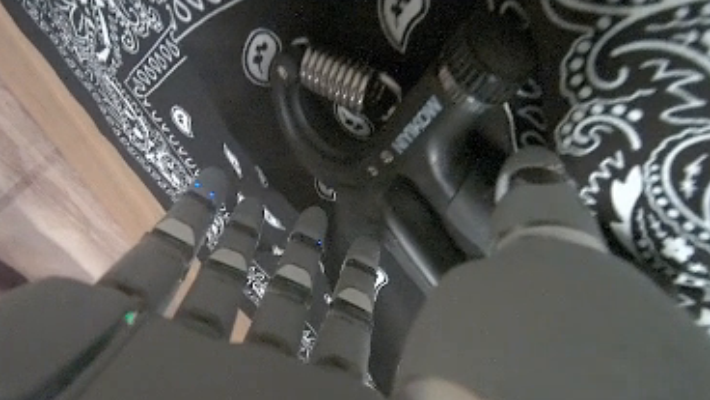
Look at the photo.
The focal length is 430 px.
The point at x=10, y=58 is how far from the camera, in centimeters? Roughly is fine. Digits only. 43
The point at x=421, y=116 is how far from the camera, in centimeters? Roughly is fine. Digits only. 13
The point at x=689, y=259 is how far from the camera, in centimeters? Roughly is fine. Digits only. 14
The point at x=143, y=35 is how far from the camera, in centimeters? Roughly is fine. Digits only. 25
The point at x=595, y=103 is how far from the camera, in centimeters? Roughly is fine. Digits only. 12
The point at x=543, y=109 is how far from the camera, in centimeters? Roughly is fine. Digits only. 14
